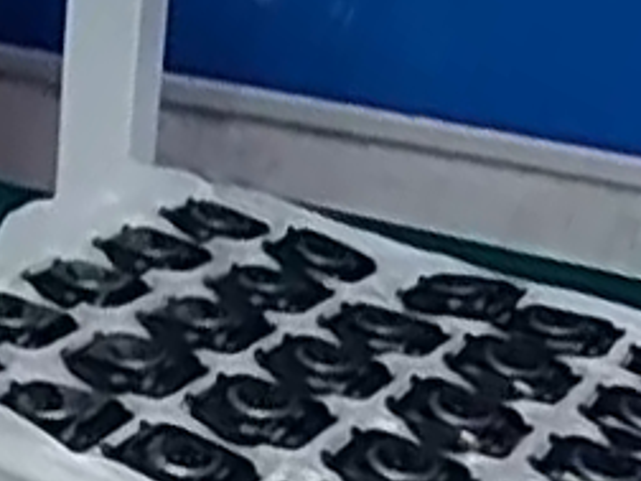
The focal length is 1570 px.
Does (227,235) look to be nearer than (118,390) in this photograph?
No

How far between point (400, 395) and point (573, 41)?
0.514 m

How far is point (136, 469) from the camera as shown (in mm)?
482

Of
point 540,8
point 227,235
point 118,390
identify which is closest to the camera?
point 118,390

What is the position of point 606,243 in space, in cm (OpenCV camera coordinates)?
(19.6, 0.2, 109.4)

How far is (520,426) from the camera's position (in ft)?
1.776

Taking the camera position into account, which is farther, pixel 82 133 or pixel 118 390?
pixel 82 133

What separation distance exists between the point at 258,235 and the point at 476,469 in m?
0.178

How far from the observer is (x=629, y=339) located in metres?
0.605

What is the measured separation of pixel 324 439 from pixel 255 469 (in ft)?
0.099

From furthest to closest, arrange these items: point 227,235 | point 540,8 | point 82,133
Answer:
point 540,8, point 82,133, point 227,235

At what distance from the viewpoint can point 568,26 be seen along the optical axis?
997 mm

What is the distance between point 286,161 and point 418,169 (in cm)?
10.6

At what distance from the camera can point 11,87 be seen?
1093mm

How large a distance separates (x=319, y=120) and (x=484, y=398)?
0.567 metres

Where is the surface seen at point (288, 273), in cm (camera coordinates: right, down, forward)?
(-1.3, 1.3, 63.3)

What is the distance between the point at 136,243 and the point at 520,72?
50.1cm

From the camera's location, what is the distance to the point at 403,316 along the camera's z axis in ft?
1.993

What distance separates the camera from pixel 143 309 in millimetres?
597

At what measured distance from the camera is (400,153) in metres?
1.092

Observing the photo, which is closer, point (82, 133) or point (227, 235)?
point (227, 235)

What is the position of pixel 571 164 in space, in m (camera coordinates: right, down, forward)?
(0.163, -0.049, 1.046)

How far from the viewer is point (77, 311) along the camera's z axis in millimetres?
584
